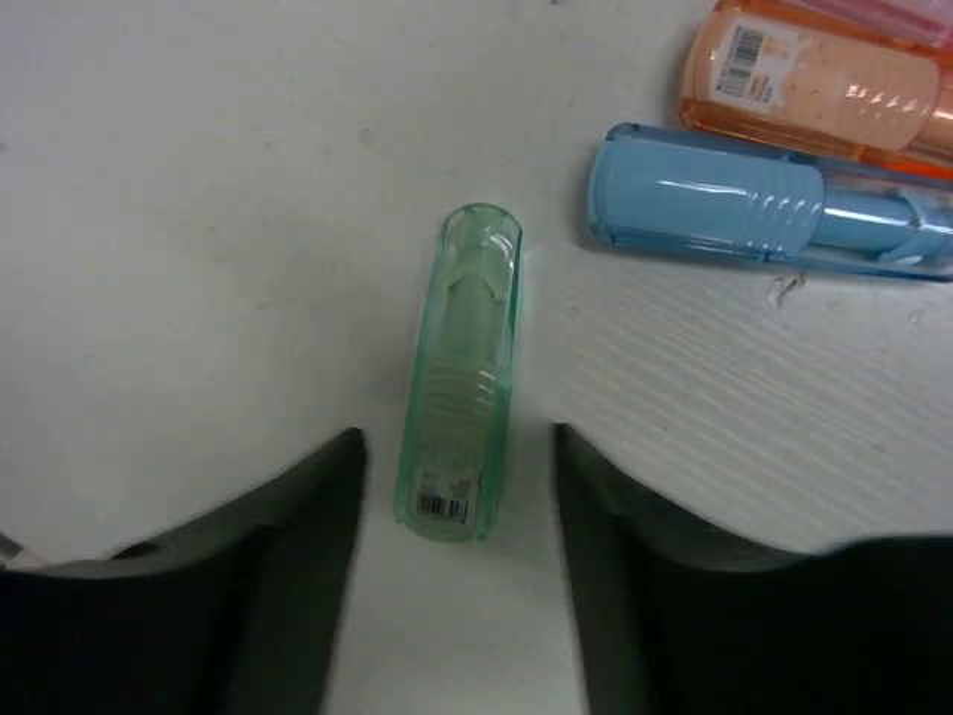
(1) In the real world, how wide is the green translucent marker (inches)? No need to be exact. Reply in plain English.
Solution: The true width of the green translucent marker is 1 inch.
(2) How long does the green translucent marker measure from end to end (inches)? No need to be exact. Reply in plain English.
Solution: The length of the green translucent marker is about 3 inches.
